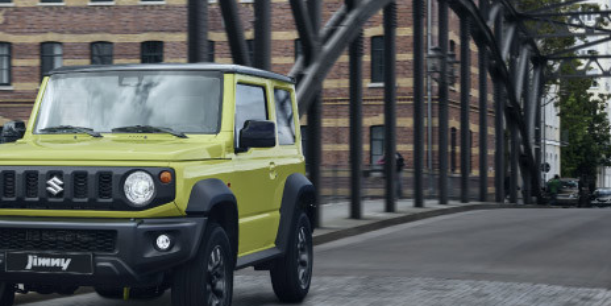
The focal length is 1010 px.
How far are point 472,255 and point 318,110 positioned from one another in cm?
428

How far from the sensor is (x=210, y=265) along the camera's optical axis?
7.08 metres

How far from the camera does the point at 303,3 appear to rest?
55.4 feet

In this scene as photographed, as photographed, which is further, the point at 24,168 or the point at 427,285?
the point at 427,285

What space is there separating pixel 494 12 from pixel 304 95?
1987 centimetres

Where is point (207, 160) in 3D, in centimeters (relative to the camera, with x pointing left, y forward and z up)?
(71, 728, -5)

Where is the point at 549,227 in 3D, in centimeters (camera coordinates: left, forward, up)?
(-475, 2008, -145)

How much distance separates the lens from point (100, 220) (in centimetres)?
669

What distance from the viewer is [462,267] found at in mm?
12852

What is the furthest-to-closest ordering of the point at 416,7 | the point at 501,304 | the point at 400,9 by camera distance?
the point at 400,9
the point at 416,7
the point at 501,304

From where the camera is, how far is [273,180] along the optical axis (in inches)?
337

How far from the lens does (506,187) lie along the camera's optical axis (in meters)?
40.1

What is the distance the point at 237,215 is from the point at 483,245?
8.89 metres

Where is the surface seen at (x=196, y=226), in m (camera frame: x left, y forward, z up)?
(0.73, 6.78, -0.49)

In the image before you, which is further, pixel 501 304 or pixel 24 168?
pixel 501 304

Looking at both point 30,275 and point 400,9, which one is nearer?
point 30,275

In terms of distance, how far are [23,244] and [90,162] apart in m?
0.72

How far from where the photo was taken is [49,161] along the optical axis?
6.84 meters

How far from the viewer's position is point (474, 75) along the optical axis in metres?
46.4

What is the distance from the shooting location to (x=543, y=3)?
43871 mm

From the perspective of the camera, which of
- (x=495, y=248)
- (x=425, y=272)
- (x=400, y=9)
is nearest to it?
(x=425, y=272)

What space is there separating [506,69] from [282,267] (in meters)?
26.2

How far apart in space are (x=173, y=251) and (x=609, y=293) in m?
5.41
